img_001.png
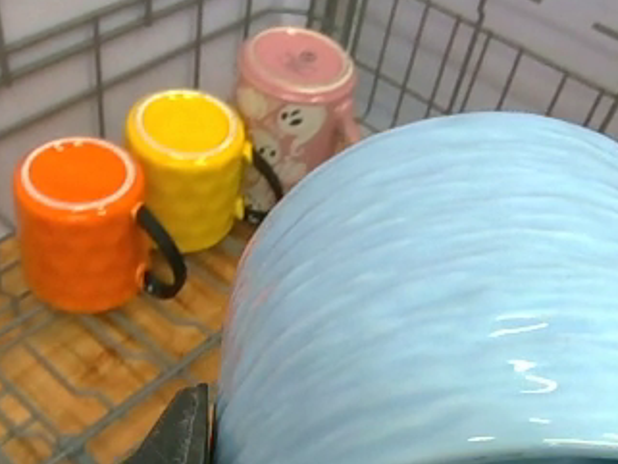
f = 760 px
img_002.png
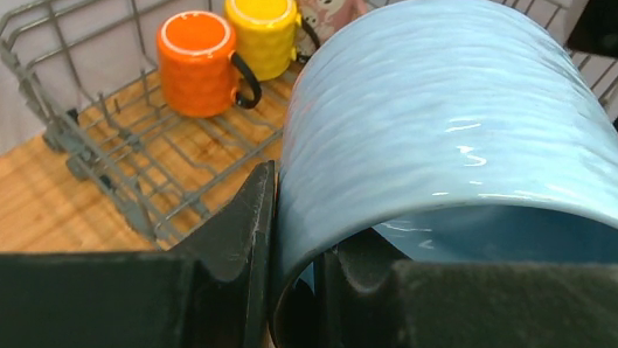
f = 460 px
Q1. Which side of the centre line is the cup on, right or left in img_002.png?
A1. left

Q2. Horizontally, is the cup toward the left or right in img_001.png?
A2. left

